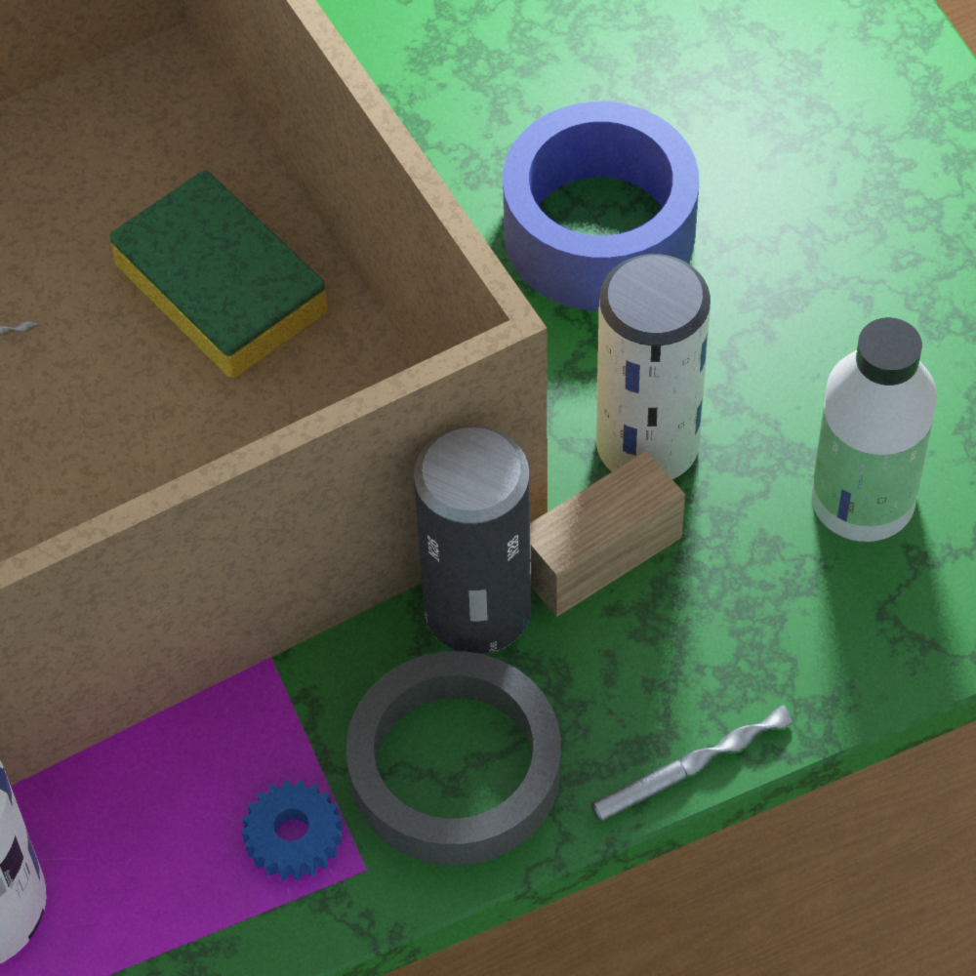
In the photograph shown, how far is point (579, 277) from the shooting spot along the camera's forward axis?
1503 mm

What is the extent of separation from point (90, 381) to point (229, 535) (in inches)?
8.97

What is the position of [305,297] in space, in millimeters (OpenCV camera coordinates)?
(-95, -99, 1499)

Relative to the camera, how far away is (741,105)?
159.7cm

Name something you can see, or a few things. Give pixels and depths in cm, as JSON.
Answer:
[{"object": "sponge", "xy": [219, 273], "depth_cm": 150.7}, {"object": "can", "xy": [652, 362], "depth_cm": 136.9}]

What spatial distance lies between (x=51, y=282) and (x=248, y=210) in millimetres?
113

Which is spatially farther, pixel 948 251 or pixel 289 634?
pixel 948 251

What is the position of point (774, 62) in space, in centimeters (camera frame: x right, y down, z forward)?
(16.1, -23.8, 161.3)

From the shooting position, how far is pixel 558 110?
1.537m

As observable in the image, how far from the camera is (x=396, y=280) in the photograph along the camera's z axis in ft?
4.819

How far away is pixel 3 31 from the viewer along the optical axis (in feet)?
5.130

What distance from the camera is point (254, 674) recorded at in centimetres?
141.5

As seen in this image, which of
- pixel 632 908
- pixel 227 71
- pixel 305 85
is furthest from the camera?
pixel 632 908

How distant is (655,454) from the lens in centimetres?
143.8

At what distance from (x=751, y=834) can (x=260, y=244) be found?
0.722m

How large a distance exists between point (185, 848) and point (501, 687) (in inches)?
6.63

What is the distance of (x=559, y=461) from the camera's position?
58.15 inches

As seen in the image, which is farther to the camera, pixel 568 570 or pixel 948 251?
pixel 948 251
